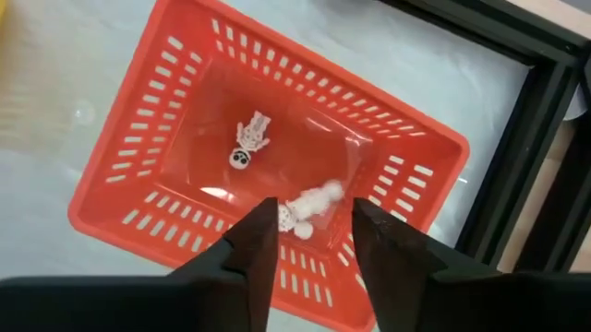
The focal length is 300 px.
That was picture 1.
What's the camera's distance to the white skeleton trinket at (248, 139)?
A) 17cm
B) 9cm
A)
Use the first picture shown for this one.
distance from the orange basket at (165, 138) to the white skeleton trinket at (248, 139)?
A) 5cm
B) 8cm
A)
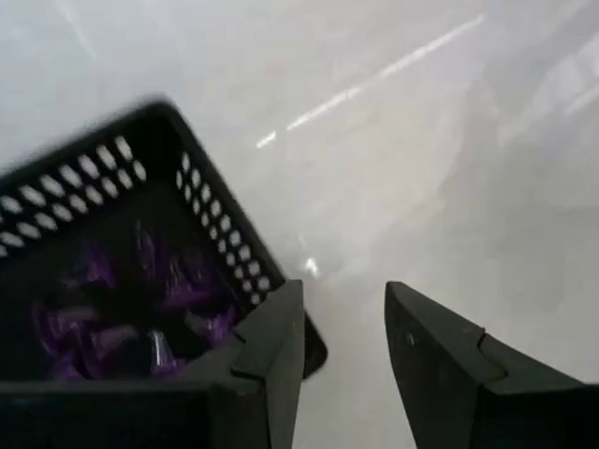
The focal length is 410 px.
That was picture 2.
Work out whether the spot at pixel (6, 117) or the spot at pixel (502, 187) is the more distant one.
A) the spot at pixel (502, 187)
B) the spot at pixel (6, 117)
A)
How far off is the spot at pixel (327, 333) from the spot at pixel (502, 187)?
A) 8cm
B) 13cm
B)
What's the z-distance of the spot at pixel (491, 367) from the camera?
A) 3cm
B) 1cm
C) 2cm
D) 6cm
D)
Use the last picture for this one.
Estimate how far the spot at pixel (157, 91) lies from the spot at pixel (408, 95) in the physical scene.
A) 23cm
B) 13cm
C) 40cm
B)
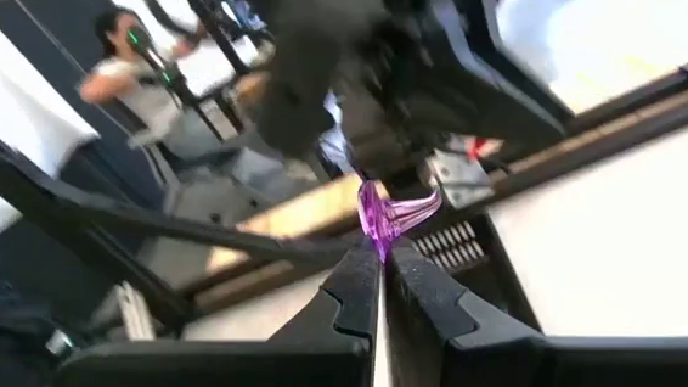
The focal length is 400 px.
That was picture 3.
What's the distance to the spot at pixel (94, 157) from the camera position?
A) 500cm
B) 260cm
B)
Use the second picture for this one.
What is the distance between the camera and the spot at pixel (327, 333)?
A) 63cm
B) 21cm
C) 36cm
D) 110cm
B)
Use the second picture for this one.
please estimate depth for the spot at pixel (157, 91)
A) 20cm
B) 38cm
A)
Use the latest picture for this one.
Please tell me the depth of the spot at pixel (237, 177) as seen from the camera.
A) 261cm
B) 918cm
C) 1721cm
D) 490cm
A)
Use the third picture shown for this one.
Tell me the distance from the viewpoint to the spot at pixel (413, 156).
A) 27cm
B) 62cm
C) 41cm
C)
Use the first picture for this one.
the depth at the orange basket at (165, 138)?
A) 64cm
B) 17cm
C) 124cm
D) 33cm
B)
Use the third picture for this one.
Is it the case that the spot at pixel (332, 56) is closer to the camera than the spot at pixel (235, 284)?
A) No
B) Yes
B)
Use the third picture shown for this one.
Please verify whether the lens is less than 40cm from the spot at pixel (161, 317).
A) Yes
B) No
B)
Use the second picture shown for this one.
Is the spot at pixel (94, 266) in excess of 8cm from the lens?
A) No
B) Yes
B)
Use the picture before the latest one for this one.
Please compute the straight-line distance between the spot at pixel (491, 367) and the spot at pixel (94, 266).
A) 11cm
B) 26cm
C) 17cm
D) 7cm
C)
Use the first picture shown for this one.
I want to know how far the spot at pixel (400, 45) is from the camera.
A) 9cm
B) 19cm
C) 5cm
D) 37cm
B)
